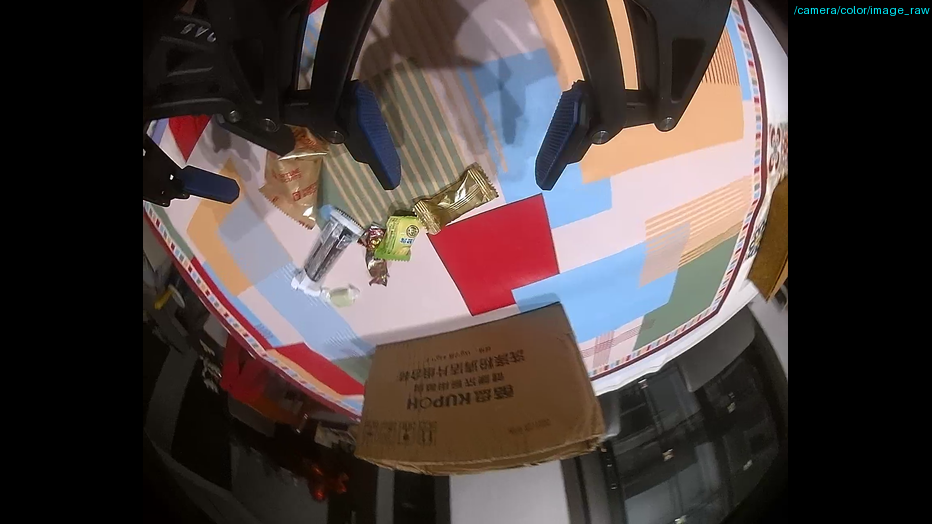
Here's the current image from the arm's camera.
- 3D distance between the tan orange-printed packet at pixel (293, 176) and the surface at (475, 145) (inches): 5
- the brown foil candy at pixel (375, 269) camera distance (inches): 7
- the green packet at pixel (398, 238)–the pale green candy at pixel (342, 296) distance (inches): 4
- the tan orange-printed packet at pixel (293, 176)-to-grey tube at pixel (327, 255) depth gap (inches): 2
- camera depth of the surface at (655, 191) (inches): 7
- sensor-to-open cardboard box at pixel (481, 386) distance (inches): 8
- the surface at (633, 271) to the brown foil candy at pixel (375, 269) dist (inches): 10
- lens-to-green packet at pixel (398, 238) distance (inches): 7
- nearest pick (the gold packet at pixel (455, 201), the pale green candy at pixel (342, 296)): gold packet
